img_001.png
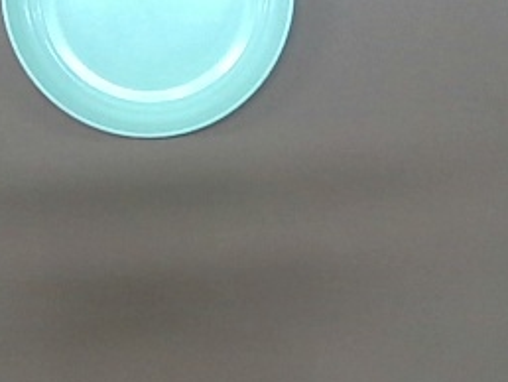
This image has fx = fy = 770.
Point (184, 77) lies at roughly 53.5 cm from the camera.
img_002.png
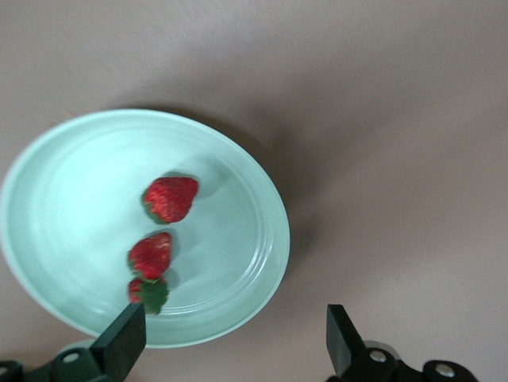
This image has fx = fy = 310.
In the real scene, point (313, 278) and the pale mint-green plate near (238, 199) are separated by 10.4 cm, point to point.
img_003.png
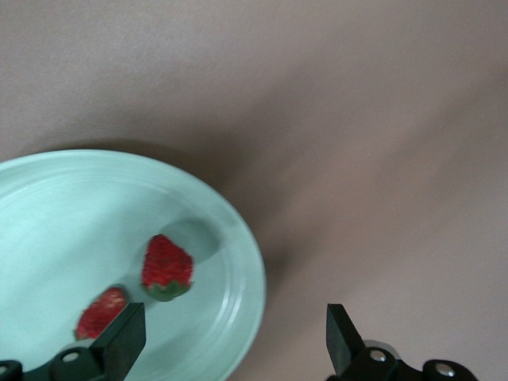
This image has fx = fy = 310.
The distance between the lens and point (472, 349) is 33.5 cm.
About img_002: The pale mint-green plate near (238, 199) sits 22.9 cm from the camera.
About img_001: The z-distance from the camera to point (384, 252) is 58.4 cm.
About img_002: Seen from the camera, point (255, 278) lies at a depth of 25.2 cm.
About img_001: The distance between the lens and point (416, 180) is 57.3 cm.
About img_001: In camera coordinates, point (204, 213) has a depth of 56.5 cm.
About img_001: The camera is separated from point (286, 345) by 59.5 cm.
